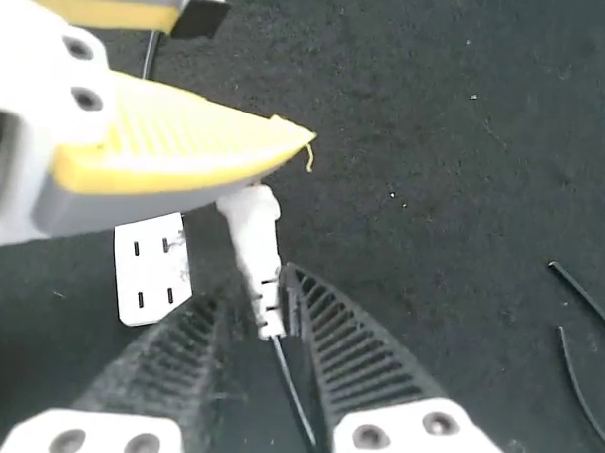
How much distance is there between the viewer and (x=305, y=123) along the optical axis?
0.805 ft

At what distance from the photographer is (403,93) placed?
0.265 m

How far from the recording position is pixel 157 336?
0.315 feet

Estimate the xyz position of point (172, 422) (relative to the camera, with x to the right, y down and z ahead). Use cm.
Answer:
(-2.1, 3.2, 7.5)

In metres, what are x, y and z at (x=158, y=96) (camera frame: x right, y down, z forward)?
(-0.028, -0.025, 0.088)

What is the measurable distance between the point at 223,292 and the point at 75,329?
0.388 feet

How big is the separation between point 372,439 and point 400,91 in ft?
0.739

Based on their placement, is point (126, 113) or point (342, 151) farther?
point (342, 151)

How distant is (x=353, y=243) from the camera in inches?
9.34

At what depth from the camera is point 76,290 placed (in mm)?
201

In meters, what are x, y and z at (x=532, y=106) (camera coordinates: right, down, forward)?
(0.146, -0.076, 0.287)

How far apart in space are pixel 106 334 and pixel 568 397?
0.238m

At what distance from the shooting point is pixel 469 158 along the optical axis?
0.266 m

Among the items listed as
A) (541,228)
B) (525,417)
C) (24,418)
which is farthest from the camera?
(541,228)

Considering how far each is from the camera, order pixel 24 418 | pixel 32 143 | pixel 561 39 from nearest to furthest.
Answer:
pixel 32 143 < pixel 24 418 < pixel 561 39

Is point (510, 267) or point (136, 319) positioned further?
point (510, 267)

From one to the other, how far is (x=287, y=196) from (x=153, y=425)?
0.552 feet

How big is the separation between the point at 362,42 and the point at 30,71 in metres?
0.230

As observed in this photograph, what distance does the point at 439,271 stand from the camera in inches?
9.66

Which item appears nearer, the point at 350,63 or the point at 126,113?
the point at 126,113

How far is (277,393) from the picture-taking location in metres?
0.212

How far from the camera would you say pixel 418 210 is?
251 mm

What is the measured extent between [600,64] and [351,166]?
20.6 centimetres
